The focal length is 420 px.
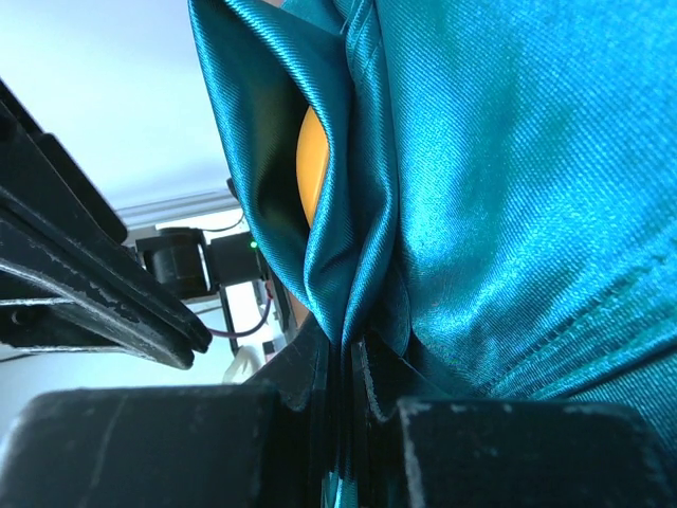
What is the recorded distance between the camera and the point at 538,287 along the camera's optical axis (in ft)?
0.252

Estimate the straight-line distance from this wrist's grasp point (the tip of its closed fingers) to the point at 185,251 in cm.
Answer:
37.7

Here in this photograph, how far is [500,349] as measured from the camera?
8.8 centimetres

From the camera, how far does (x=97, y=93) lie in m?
0.583

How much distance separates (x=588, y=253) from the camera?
0.224ft

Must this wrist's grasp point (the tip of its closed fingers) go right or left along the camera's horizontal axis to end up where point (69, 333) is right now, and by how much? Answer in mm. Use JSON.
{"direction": "left", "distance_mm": 92}

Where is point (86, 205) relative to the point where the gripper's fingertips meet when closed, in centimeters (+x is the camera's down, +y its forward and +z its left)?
(-3.9, 1.3, 10.1)

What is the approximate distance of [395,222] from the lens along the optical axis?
105 mm

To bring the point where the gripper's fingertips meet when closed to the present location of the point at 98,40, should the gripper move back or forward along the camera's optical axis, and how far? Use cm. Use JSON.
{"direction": "forward", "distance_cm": 36.9}

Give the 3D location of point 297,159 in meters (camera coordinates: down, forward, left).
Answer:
(-0.029, 0.118, 0.014)

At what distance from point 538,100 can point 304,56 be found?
54mm

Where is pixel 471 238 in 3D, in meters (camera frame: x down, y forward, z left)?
(-0.005, 0.089, -0.027)

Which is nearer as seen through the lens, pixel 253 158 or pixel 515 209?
pixel 515 209

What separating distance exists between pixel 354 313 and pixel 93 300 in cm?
7.0

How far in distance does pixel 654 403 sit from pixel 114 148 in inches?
30.73

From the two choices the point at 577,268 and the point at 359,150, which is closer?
the point at 577,268

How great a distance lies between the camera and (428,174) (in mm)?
94

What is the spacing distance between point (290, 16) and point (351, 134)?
0.032 meters

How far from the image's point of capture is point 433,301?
0.338 ft

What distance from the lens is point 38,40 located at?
1.633 feet

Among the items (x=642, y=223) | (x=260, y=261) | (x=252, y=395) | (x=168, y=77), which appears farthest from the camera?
(x=168, y=77)

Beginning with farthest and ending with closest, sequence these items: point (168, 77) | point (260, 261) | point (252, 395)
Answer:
point (168, 77) → point (260, 261) → point (252, 395)

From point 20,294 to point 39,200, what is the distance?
33mm

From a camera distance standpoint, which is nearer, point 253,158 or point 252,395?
point 252,395

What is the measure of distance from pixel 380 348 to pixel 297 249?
0.040m

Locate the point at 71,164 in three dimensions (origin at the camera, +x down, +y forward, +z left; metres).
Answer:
(-0.037, 0.157, 0.105)

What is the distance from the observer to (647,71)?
2.23 inches
